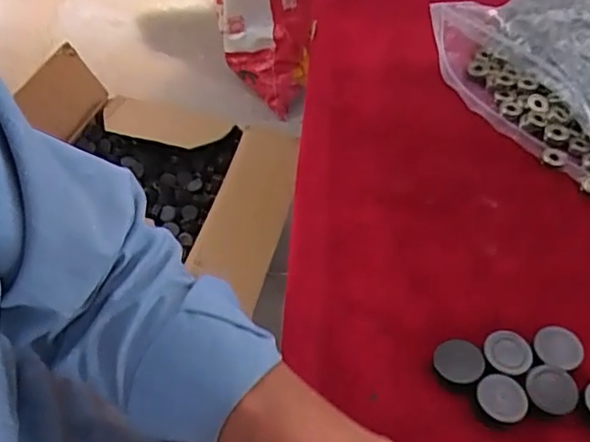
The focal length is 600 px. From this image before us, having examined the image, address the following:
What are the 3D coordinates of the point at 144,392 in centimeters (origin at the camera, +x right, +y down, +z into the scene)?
(-8.8, 10.0, 34.6)

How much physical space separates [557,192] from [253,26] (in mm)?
1333

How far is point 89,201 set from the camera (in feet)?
1.13

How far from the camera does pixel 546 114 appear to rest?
0.57 meters

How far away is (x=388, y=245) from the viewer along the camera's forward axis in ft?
1.59

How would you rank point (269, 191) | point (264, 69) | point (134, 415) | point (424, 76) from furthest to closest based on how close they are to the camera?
point (264, 69)
point (269, 191)
point (424, 76)
point (134, 415)

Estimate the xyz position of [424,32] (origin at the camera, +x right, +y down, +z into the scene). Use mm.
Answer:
(140, -205, 658)

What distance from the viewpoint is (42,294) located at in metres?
0.32

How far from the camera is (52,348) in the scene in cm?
38.2

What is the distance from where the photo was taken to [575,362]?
41.0cm

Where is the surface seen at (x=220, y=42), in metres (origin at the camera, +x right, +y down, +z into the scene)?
(-0.231, -0.554, 1.862)

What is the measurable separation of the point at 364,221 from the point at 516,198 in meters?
0.14

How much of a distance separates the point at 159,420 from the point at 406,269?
0.718 feet

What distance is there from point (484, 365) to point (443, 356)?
26mm

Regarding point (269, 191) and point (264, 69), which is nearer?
point (269, 191)

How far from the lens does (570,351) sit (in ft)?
1.36

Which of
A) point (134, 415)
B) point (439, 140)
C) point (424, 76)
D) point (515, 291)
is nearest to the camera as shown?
point (134, 415)

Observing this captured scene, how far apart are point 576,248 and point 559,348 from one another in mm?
105

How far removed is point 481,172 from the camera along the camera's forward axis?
1.763 ft

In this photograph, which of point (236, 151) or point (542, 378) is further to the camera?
point (236, 151)

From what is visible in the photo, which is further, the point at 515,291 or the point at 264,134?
the point at 264,134

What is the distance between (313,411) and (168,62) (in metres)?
1.79

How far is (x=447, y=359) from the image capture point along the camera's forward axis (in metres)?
0.40
